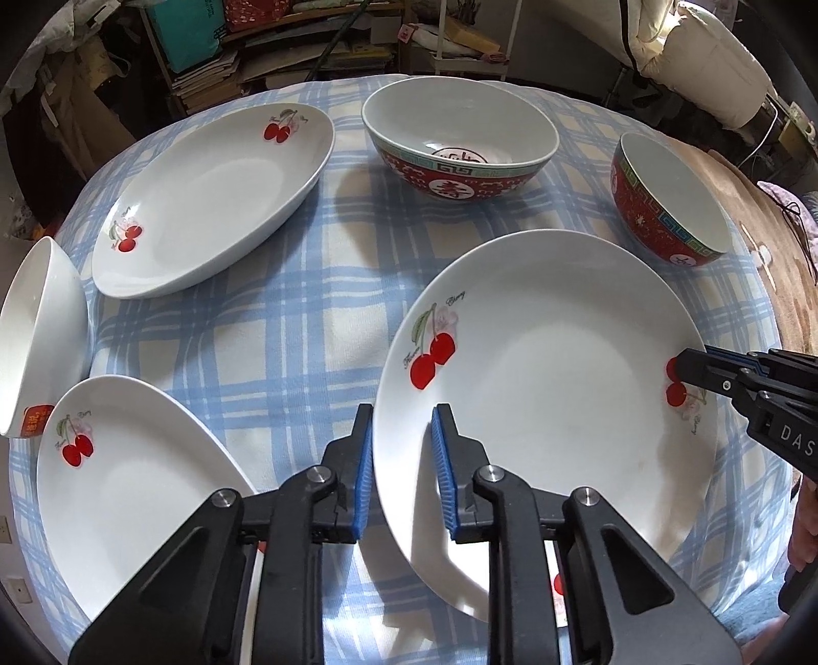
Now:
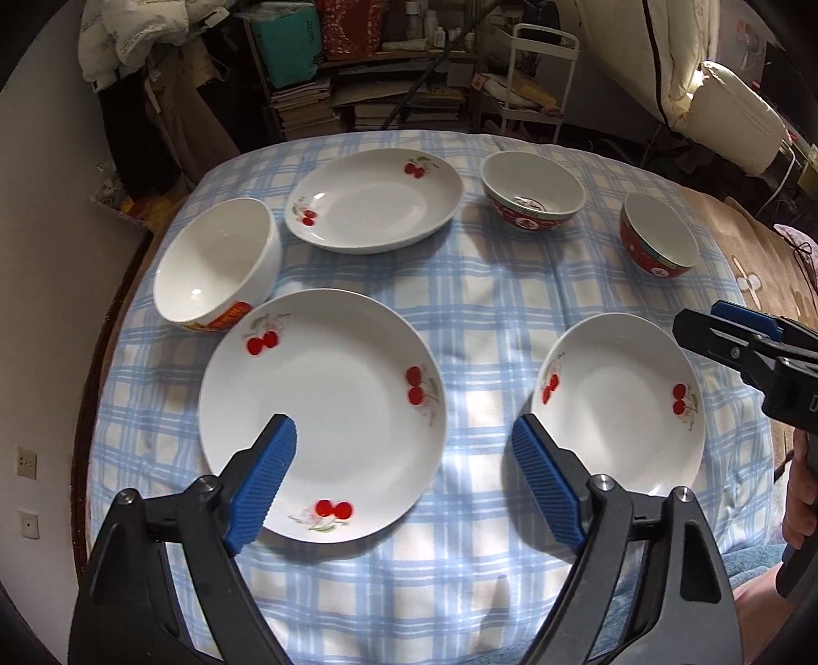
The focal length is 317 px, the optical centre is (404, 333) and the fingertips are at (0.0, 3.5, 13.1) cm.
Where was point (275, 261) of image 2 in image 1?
[67, 327]
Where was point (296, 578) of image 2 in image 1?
out of view
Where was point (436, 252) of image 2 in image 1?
[282, 267]
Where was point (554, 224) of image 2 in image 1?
[504, 186]
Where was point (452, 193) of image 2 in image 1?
[315, 154]
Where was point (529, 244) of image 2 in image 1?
[460, 226]
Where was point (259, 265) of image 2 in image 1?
[30, 351]
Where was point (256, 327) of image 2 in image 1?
[64, 432]
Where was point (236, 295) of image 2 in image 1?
[20, 399]
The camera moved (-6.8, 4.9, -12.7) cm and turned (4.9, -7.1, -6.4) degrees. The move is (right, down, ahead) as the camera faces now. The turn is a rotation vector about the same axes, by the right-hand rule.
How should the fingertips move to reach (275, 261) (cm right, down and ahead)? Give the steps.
In image 1: (67, 327)
Lens distortion: too large to triangulate
Depth ≈ 24.2 cm
Right of the camera ≈ -10.7 cm
Down from the camera ≈ -6.0 cm
From the fingertips = (right, down, depth) − fingertips = (-10.7, -6.0, 24.2) − (0.0, 3.5, 13.1) = (-10.7, -9.5, 11.1) cm
Between the fingers? no
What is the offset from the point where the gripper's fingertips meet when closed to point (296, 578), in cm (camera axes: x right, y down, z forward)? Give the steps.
In image 1: out of view, so can't triangulate
Depth ≈ 17.5 cm
Right of the camera ≈ -8.2 cm
Down from the camera ≈ 18.5 cm
From the fingertips = (right, down, depth) − fingertips = (-8.2, 18.5, 17.5) − (0.0, 3.5, 13.1) = (-8.2, 15.0, 4.4) cm
Between the fingers? no
